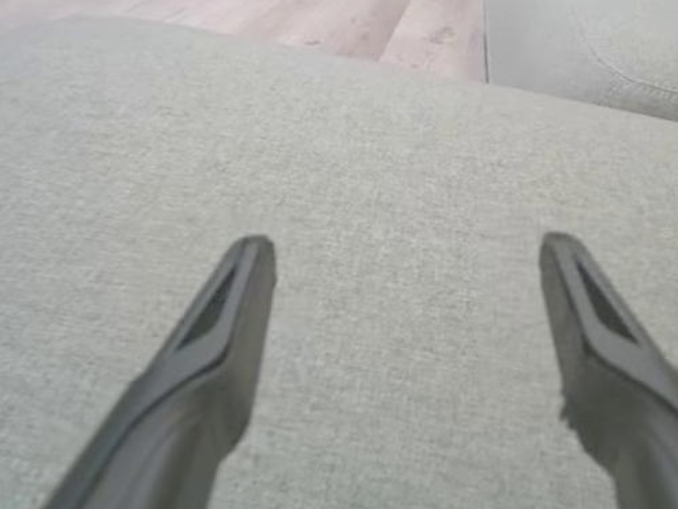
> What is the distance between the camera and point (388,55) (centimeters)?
About 142 cm.
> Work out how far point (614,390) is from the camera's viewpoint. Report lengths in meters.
About 0.08 m.
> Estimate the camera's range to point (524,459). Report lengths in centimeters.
About 19 cm.
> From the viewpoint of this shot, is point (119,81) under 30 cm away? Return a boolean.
False
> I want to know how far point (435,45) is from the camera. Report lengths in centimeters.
About 150 cm.
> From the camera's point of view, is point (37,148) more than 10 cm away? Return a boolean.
True
